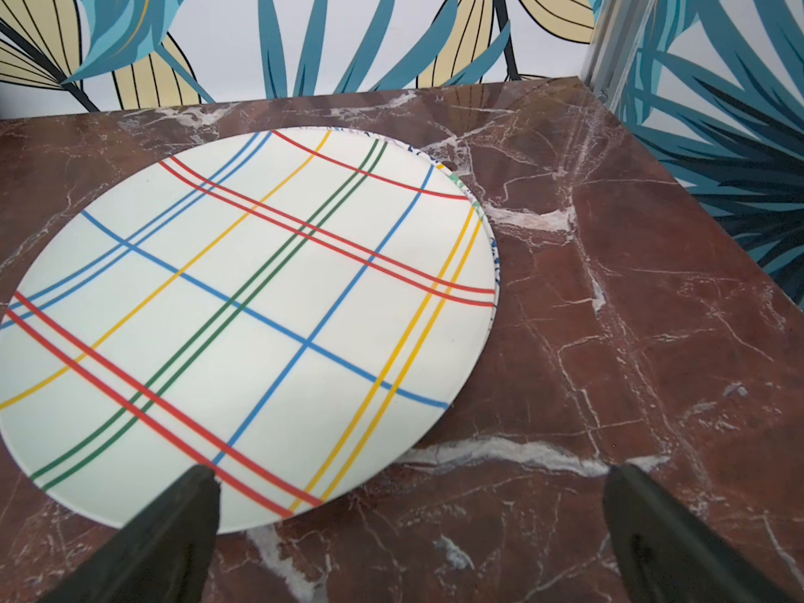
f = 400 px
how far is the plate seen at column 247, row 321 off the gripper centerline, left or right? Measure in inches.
Left: 3.5 inches.
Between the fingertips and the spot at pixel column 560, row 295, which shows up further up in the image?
The spot at pixel column 560, row 295.
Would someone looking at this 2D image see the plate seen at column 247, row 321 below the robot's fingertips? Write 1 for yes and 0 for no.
0.
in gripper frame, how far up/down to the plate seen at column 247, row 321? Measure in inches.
Down: 1.5 inches.
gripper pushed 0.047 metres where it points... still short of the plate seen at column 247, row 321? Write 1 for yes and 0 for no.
1
